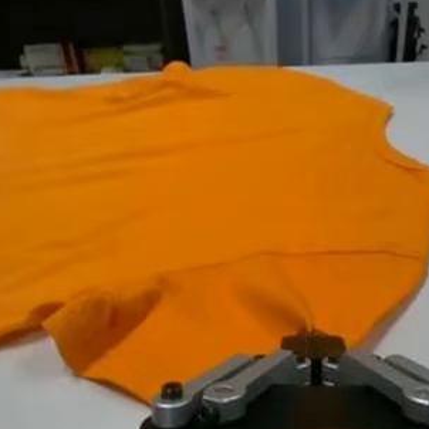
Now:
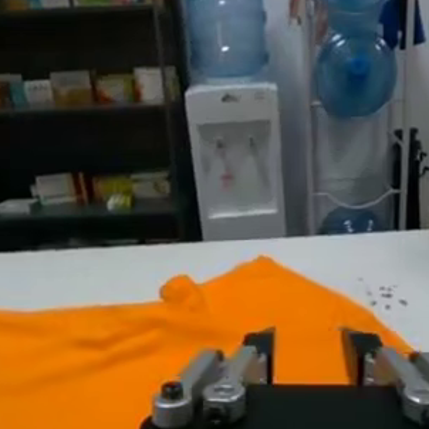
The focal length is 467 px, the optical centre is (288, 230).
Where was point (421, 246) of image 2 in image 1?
[408, 74]
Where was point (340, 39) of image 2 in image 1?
out of view
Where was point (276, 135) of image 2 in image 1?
[272, 2]
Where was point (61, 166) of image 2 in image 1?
[50, 38]
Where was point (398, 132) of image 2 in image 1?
[397, 6]
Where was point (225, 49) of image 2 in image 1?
out of view
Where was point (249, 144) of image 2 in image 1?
[243, 11]
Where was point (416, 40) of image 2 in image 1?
out of view
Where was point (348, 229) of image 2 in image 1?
hidden
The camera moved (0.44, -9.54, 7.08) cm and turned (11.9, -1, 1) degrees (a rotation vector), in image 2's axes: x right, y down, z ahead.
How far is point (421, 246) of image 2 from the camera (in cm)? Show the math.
In image 1: (408, 74)
Lens distortion: small
Without the rotation = (408, 74) rotated by (-11.9, 1, -1) degrees = (409, 174)
Shift in y = 174 - 246 = -72 px
Pixels from centre = 174 - 230 = -56 px
Depth = (focal length * move down - pixels from centre * move ahead) / shift = (467 * (-9.54) - (-56) * 7.08) / (-72) = (-4455.18 - (-396.48)) / (-72) = -4058.7 / (-72) = 56.4 cm
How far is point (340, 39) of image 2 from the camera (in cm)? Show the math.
In image 1: out of view, so can't triangulate
Estimated depth ~ 151.6 cm
